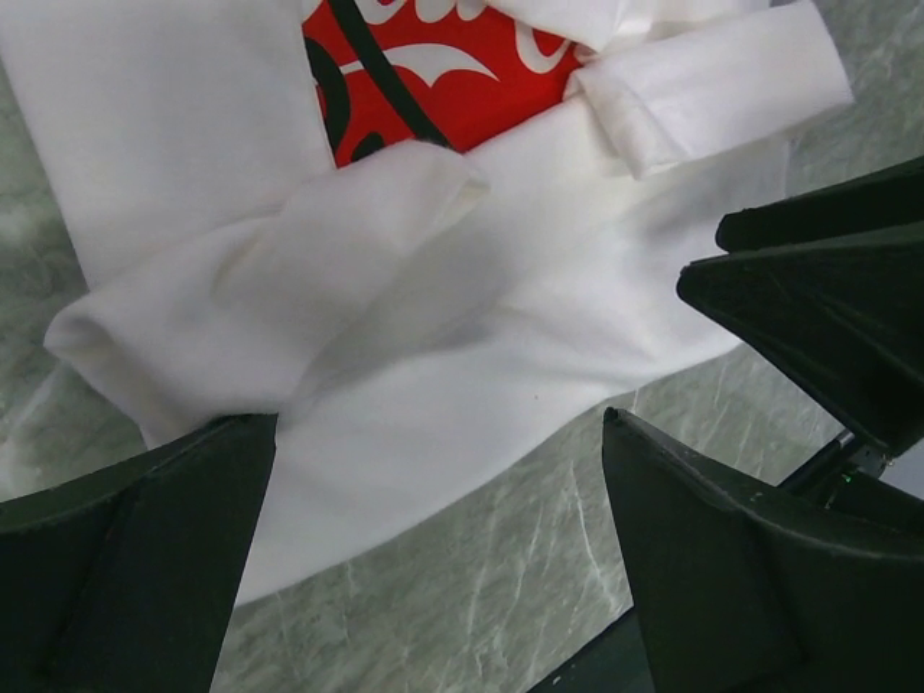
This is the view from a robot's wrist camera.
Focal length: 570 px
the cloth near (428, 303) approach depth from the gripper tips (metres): 0.044
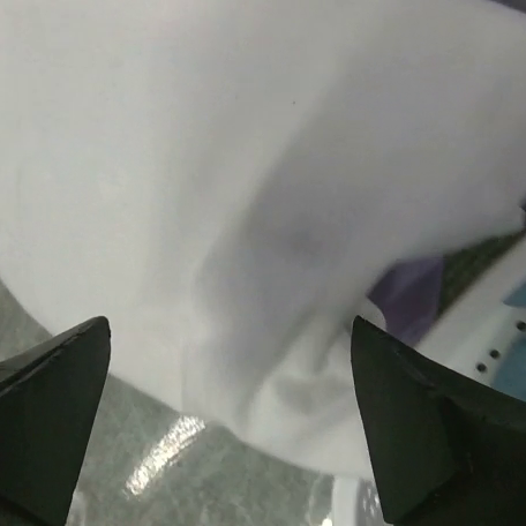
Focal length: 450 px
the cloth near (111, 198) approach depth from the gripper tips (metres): 0.081
